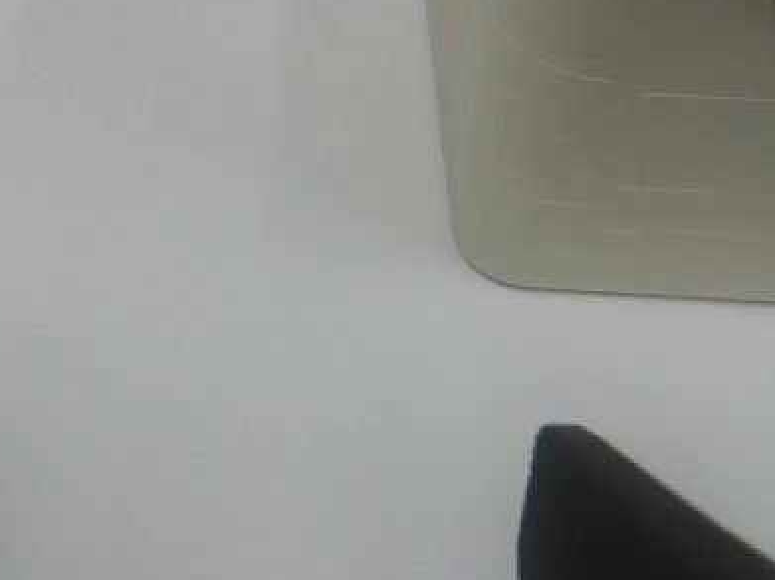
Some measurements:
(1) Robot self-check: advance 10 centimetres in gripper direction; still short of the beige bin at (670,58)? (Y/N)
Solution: Y
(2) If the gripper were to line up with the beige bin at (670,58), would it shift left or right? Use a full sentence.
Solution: Relative to my fingers, the beige bin at (670,58) is on my right.
